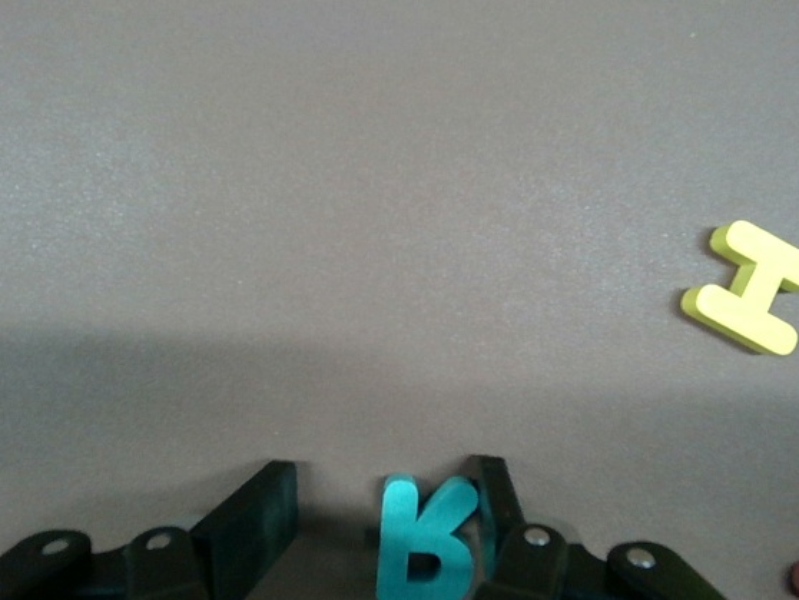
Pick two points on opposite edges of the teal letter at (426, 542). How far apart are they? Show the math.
Physical size: about 2.2 cm
Edge pixels: (380, 540), (467, 545)
Size in the image = sqrt((467 - 380)^2 + (545 - 540)^2) = 87 px
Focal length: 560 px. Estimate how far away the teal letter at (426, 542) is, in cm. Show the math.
Depth = focal length * physical size / size in the image = 560 * 2.2 / 87 = 14.2 cm
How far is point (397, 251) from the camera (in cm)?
15.4
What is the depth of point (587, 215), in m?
0.16
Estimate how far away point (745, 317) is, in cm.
15.2
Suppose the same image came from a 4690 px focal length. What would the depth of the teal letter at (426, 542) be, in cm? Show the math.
Depth = focal length * physical size / size in the image = 4690 * 2.2 / 87 = 118.6 cm
